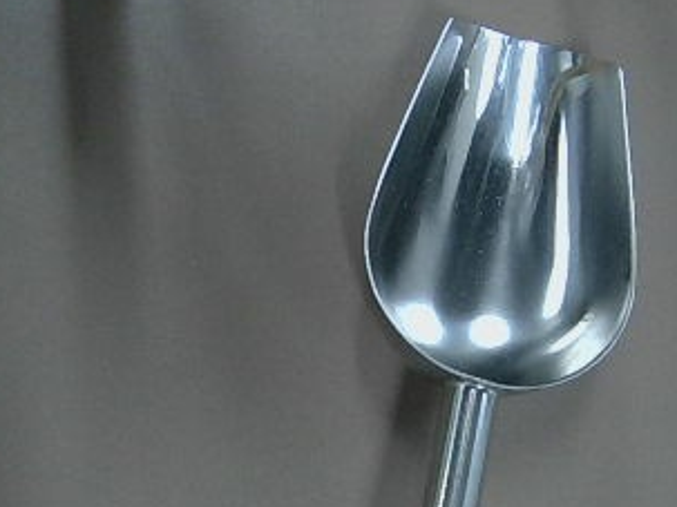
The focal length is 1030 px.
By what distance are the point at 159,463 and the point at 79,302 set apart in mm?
66

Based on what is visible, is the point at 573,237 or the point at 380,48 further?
the point at 380,48

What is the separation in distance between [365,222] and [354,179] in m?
0.045

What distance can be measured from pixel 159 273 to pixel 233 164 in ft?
0.165

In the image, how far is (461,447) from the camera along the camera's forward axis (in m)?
0.340

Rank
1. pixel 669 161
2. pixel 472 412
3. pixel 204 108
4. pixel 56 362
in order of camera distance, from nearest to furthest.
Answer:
pixel 472 412 → pixel 56 362 → pixel 204 108 → pixel 669 161

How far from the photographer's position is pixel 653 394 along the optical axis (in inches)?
15.93

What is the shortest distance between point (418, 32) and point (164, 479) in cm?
19.7

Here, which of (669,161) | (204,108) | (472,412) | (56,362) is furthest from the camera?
(669,161)

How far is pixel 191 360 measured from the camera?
377mm

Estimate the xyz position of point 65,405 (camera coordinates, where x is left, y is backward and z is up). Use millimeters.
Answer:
(99, -367, -55)

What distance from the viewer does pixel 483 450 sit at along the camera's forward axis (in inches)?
13.51

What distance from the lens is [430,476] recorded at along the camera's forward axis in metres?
0.343

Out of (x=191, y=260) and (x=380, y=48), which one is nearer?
(x=191, y=260)

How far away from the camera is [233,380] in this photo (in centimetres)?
37.8

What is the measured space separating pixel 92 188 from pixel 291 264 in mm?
79

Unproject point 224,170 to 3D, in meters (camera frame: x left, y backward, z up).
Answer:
(0.043, -0.392, 0.031)

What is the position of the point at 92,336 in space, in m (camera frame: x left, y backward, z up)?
(0.090, -0.373, -0.030)

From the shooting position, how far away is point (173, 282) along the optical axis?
15.00 inches

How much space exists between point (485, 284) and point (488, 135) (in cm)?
5.8

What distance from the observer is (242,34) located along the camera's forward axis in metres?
0.402

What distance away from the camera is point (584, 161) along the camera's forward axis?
0.390 metres
